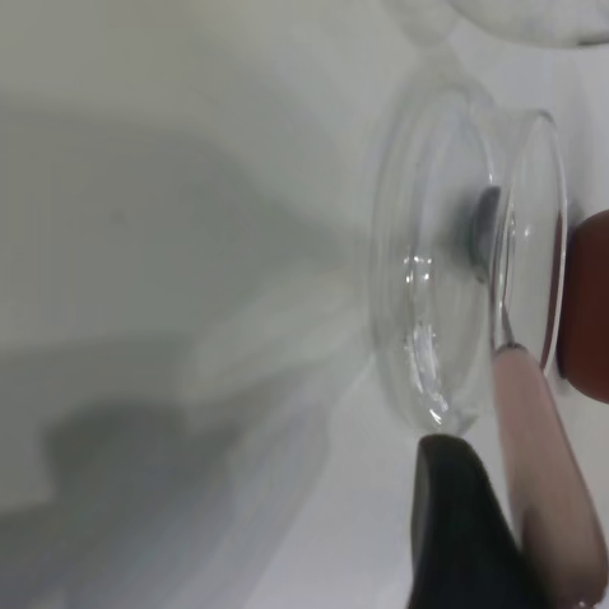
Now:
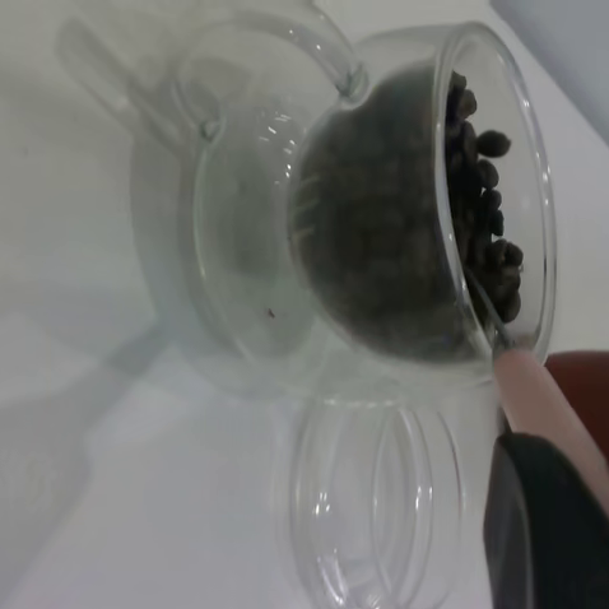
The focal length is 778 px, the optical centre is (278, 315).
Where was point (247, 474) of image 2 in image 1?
[357, 124]
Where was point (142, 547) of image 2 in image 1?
[235, 119]
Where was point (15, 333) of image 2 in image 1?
out of view
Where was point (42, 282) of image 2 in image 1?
out of view
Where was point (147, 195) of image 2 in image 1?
out of view
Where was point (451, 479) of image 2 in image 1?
[515, 296]
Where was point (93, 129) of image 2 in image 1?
out of view
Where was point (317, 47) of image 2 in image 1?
out of view
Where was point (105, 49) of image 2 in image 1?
out of view
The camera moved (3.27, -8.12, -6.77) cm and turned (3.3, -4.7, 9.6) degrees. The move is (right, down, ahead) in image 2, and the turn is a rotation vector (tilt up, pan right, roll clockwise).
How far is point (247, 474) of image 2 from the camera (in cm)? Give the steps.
Match in image 1: (357, 124)
Lens distortion: small
With the camera's turn undone = (357, 124) rotated by (-3.3, 4.7, -9.6) degrees = (391, 153)
Parallax in y = 153 - 474 = -321 px
Pixels from centre = 153 - 315 = -162 px
Depth = (focal length × move down - pixels from centre × move ahead) / parallax = (778 × (-8.12) - (-162) × (-6.77)) / (-321) = (-6317.36 - 1096.74) / (-321) = -7414.1 / (-321) = 23.1 cm
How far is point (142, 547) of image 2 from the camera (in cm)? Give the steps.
Match in image 1: (235, 119)
Lens distortion: small
With the camera's turn undone = (235, 119) rotated by (-3.3, 4.7, -9.6) degrees = (271, 171)
Parallax in y = 171 - 547 = -376 px
Pixels from centre = 171 - 315 = -144 px
Depth = (focal length × move down - pixels from centre × move ahead) / parallax = (778 × (-8.12) - (-144) × (-6.77)) / (-376) = (-6317.36 - 974.88) / (-376) = -7292.24 / (-376) = 19.4 cm
